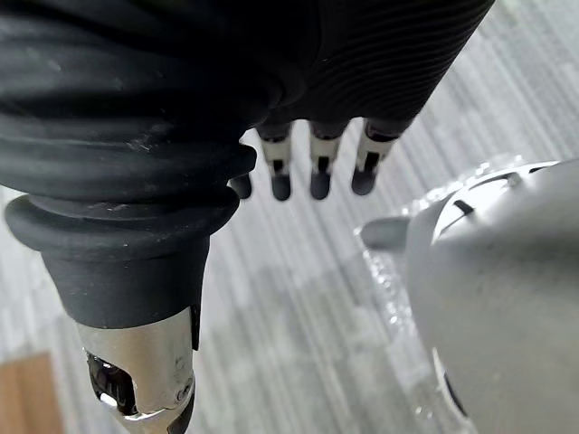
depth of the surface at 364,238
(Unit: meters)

approximately 0.551 m

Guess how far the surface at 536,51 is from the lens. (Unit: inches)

approximately 20.4 in

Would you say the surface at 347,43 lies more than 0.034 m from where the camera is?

yes

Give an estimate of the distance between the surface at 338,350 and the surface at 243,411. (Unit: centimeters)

approximately 25.9 cm

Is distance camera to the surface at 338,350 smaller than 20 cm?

no

